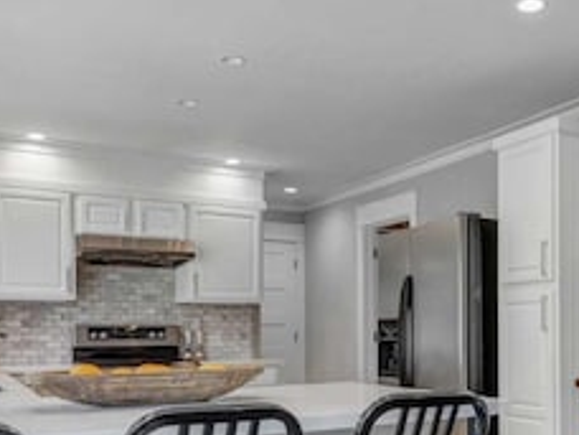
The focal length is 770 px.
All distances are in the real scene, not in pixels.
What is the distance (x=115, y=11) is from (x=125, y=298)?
314 centimetres

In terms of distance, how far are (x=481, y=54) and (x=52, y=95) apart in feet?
7.86

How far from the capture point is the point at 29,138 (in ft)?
18.7

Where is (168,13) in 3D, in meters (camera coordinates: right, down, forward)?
(-0.47, -0.81, 3.46)

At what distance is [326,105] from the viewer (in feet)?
15.3

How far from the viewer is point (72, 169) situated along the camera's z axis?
231 inches

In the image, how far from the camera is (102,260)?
6025 mm

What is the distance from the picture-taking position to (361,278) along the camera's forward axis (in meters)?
6.68

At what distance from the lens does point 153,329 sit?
6.16 metres

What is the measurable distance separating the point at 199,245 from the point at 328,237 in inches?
62.2

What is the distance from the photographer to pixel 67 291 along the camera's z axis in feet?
18.7

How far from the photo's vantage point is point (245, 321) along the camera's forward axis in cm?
642

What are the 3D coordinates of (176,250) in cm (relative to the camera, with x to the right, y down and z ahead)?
(-79, 27, 586)

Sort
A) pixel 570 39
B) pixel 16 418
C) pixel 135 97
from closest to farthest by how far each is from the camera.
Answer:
pixel 16 418 → pixel 570 39 → pixel 135 97

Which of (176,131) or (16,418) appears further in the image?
(176,131)

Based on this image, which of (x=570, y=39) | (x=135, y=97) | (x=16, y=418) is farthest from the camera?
(x=135, y=97)

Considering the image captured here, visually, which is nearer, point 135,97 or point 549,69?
point 549,69

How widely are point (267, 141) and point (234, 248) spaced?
1106 mm

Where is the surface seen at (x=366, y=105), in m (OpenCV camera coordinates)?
(0.47, -0.63, 4.64)

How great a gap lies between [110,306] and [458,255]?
2.95 meters

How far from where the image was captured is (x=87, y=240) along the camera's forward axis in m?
5.80

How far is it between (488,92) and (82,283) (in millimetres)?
3378
